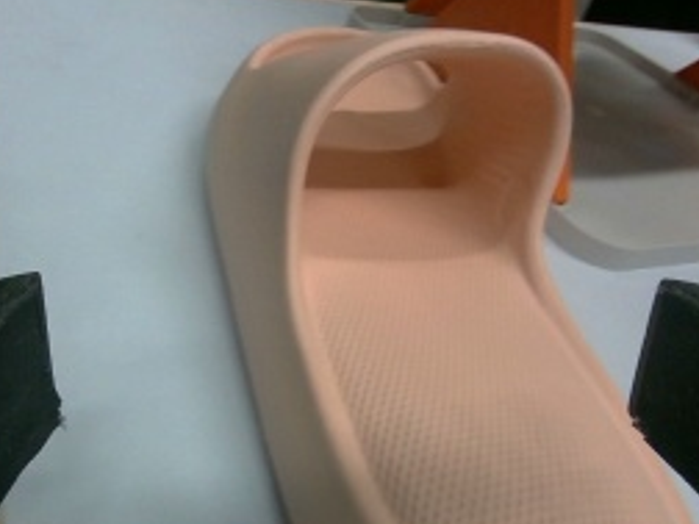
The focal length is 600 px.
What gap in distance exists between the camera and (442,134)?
247 millimetres

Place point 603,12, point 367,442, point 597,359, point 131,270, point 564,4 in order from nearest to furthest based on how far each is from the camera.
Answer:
point 367,442 → point 131,270 → point 597,359 → point 564,4 → point 603,12

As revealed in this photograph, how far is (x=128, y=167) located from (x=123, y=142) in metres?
0.018

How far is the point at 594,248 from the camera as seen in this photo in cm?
25.5

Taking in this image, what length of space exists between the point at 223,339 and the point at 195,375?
0.052 feet

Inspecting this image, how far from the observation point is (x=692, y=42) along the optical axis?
60.8 cm

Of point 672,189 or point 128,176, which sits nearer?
point 128,176

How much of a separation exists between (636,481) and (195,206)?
16.3 centimetres

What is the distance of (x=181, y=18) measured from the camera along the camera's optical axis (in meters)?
0.352

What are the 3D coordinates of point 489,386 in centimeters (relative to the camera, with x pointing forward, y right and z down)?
(18.1, 4.0, 3.7)

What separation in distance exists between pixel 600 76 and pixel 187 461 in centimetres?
41.8

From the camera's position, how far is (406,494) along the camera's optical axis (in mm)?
146

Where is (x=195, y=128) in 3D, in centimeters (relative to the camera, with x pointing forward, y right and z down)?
(26.0, -6.8, -5.8)

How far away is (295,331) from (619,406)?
109mm

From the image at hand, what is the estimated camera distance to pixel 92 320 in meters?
0.166

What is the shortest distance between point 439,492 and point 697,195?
0.255m

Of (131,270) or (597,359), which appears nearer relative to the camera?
(131,270)

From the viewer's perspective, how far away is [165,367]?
16.1 cm

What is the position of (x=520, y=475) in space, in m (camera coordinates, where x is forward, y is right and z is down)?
(0.164, 0.045, 0.057)

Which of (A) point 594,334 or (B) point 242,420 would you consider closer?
(B) point 242,420

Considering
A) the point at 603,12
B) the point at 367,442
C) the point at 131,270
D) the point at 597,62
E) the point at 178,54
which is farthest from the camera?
the point at 603,12

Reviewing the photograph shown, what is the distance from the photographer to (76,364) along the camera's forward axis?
0.153m

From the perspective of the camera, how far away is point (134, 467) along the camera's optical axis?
0.449ft
